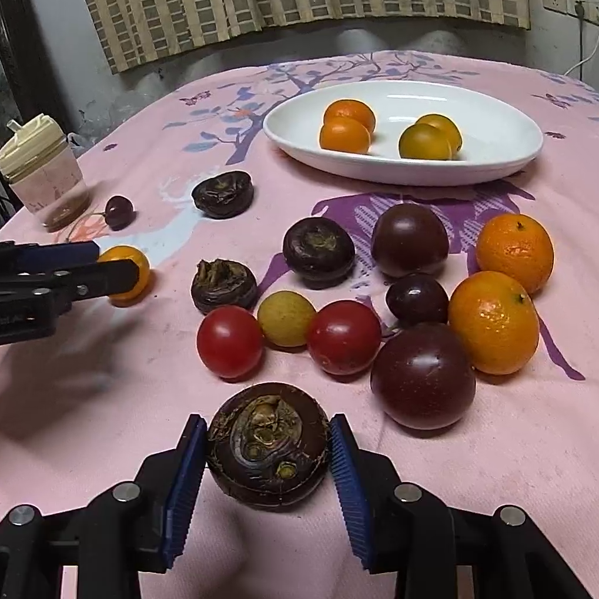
If air were blown at the white plate at column 502, row 140 from the outside inward toward the photo's middle, which way would the white plate at column 502, row 140 be pushed, left or right?
(a) right
(b) left
b
Excluding the object nearer the left edge of the view, which one remains, the smaller orange fruit at column 512, row 244 or the red tomato at column 228, row 334?
(a) the smaller orange fruit
(b) the red tomato
a
Should a gripper that must stay clear of the smaller orange fruit at column 512, row 244 avoid moving left from the red tomato at column 228, row 334, as seen by the camera?
(a) no
(b) yes
a
Once the picture is rotated 180 degrees, which would have the smaller top-origin y pixel value, the smaller orange fruit at column 512, row 244 or the red tomato at column 228, row 334?
(a) the red tomato
(b) the smaller orange fruit
a
